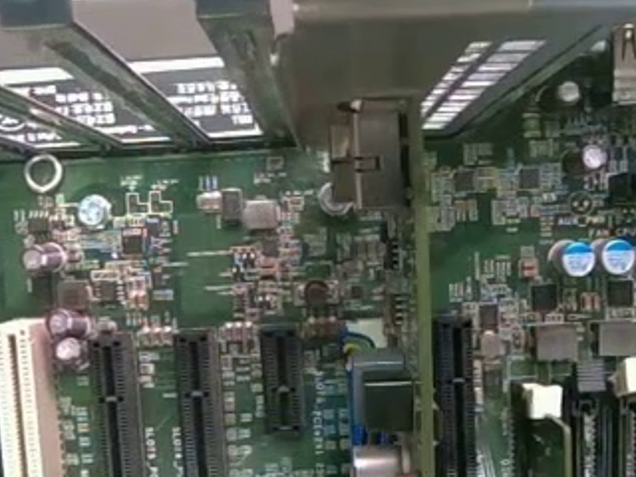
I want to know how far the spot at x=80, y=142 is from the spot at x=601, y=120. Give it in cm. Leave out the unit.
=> 12.1
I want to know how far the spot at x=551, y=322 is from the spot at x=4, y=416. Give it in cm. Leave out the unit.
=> 13.2
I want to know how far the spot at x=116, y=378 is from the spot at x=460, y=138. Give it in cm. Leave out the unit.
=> 10.0
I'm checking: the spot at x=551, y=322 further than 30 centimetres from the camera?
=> Nope.
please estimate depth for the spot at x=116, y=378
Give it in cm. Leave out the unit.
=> 18.5
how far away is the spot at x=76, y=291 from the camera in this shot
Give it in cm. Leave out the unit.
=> 18.9
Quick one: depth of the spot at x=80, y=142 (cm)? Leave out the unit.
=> 17.5
